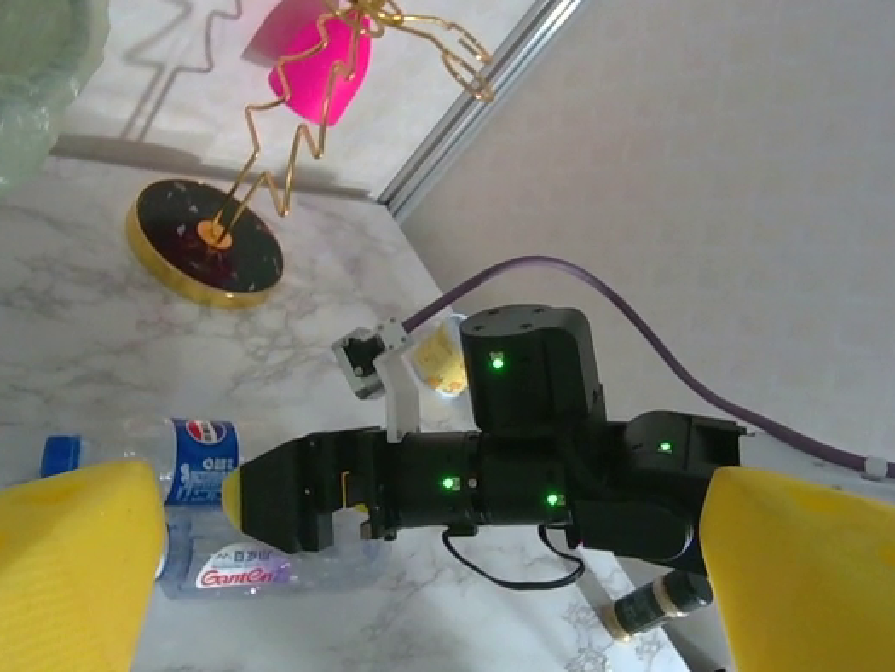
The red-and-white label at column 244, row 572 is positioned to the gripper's left.
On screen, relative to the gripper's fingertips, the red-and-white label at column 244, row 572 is lower.
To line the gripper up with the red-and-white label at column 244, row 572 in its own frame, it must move 27.9 centimetres down.
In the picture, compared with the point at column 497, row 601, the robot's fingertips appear higher.
